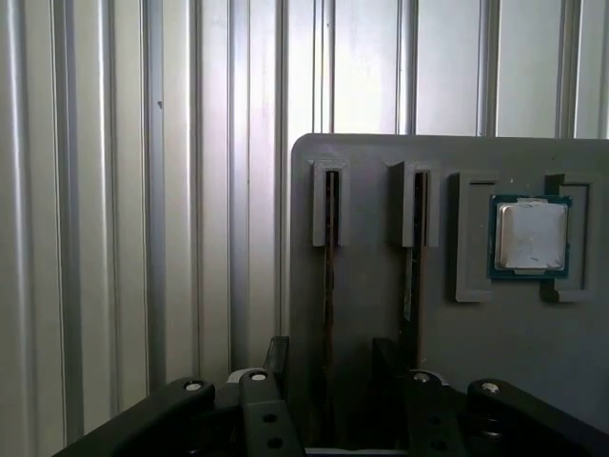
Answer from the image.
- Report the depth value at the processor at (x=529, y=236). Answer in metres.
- 0.163 m
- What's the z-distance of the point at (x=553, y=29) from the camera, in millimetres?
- 177 mm
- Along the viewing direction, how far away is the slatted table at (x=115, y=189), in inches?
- 6.8 in
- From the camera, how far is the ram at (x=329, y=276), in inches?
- 6.3 in
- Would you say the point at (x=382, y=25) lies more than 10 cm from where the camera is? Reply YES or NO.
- YES
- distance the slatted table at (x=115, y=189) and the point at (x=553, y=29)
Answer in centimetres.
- 22.0 cm
